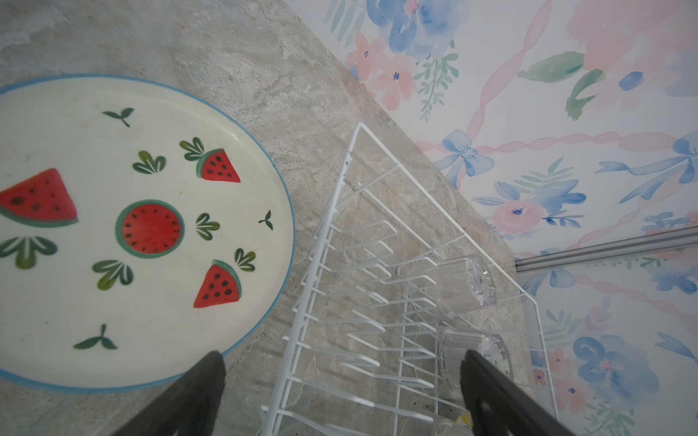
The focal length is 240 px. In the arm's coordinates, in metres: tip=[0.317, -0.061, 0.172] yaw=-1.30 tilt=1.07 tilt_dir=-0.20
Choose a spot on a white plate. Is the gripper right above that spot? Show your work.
White plate: at (59, 132)
Going straight down, the gripper lands at: (283, 360)
Offset right in the image ≈ -0.132 m
Offset up in the image ≈ 0.128 m
Image right, in the arm's axes = (cos(yaw), sin(yaw)) = (cos(-1.30), sin(-1.30)) = (0.267, -0.964)
Image up, in the arm's axes = (-sin(yaw), cos(yaw)) = (0.964, 0.267)
Move = offset right × image right + offset up × image up = -0.132 × (0.267, -0.964) + 0.128 × (0.964, 0.267) = (0.088, 0.161) m
Target = tip + move = (0.317, -0.061) + (0.088, 0.161) = (0.405, 0.100) m
Length of the move = √(0.088² + 0.161²) = 0.183 m
Lined up (within 0.02 m)? 0.183 ≥ 0.02, so no
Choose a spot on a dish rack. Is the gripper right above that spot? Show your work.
Dish rack: at (357, 379)
Going straight down, the gripper lands at: (283, 360)
Offset right in the image ≈ 0.157 m
Offset up in the image ≈ -0.029 m
Image right, in the arm's axes = (cos(yaw), sin(yaw)) = (cos(-1.30), sin(-1.30)) = (0.267, -0.964)
Image up, in the arm's axes = (-sin(yaw), cos(yaw)) = (0.964, 0.267)
Move = offset right × image right + offset up × image up = 0.157 × (0.267, -0.964) + (-0.029) × (0.964, 0.267) = (0.014, -0.159) m
Target = tip + move = (0.317, -0.061) + (0.014, -0.159) = (0.331, -0.220) m
Length of the move = √(0.014² + (-0.159)²) = 0.160 m
Lined up (within 0.02 m)? 0.160 ≥ 0.02, so no
